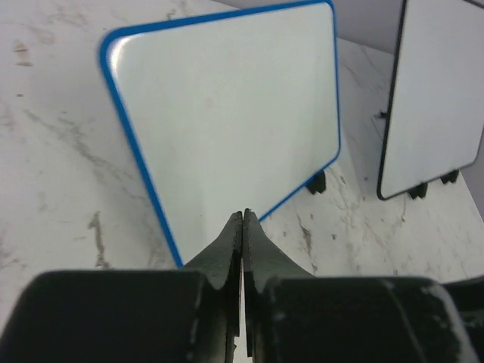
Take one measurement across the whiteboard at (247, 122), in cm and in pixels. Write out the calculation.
Real size ~ 20.8 cm
Edge pixels: (208, 15), (278, 204)
Size in the image = sqrt((278 - 208)**2 + (204 - 15)**2) = 202 px
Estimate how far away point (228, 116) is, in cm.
28.0
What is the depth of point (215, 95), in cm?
26.4
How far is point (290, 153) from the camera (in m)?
0.35
